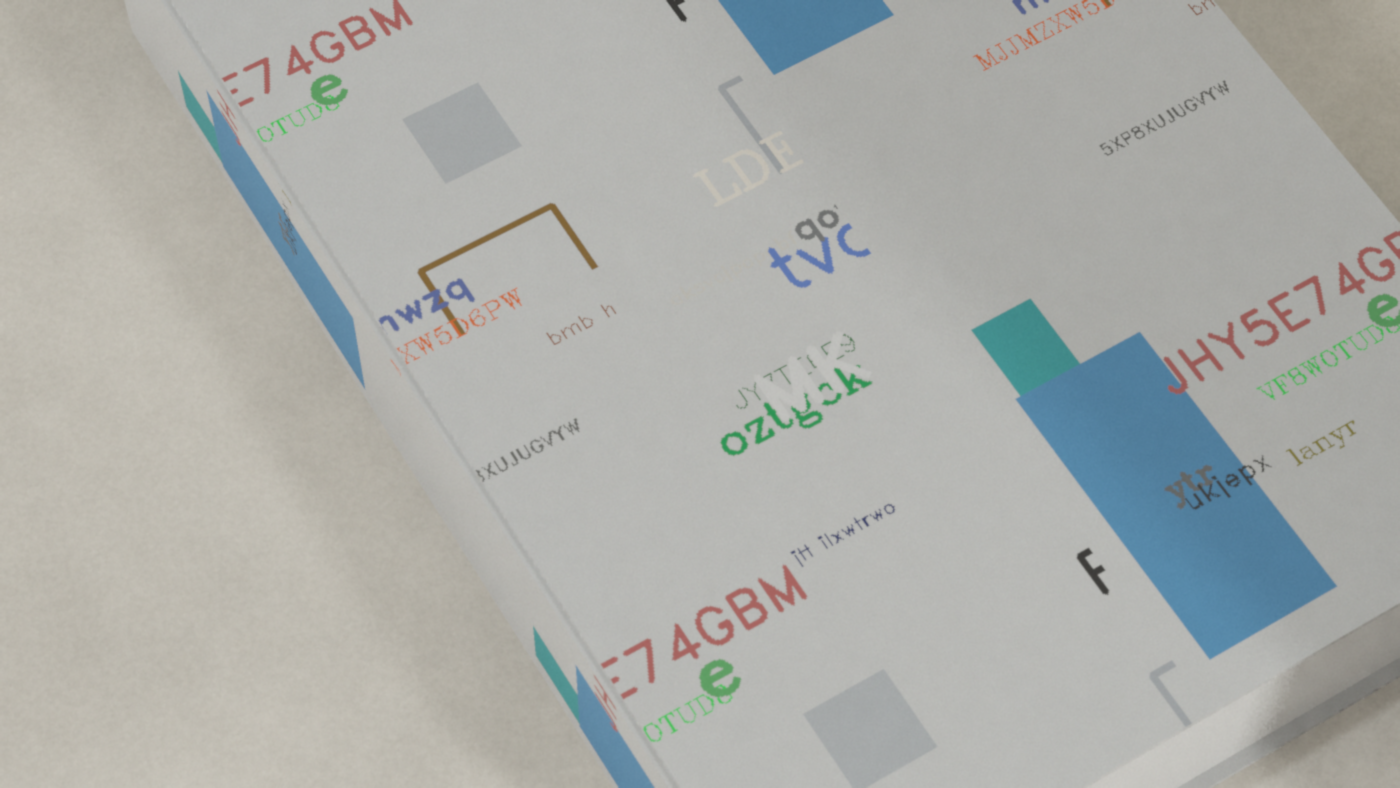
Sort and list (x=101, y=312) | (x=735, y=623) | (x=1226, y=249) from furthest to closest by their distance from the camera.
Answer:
(x=101, y=312)
(x=1226, y=249)
(x=735, y=623)

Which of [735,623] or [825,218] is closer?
[735,623]

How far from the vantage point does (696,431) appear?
1.350 ft

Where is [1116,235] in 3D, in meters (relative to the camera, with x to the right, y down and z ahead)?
(0.054, -0.020, 0.426)

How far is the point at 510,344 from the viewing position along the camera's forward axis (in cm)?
41.7

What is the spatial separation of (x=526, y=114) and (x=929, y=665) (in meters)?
0.094

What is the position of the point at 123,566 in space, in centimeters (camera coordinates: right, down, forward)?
(-7.6, 2.3, 43.5)

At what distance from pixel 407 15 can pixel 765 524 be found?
3.53 inches

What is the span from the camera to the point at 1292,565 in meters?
0.403

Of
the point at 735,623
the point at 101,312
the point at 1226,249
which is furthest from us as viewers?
the point at 101,312

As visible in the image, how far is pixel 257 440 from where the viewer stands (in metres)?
0.444

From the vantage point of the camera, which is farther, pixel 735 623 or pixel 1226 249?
pixel 1226 249

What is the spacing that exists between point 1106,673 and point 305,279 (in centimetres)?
12.4

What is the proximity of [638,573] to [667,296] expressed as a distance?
39mm

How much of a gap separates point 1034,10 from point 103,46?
135 mm

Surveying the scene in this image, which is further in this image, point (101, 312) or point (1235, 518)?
point (101, 312)

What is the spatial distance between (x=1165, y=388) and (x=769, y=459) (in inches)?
2.00

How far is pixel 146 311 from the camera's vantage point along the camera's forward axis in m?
0.454

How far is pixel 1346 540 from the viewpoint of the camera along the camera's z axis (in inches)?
15.92

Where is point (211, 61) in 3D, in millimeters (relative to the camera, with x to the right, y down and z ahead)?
(-65, -44, 439)

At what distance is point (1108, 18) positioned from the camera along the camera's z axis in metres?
0.443

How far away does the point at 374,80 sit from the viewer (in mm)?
437

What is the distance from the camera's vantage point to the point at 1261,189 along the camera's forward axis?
0.429 meters
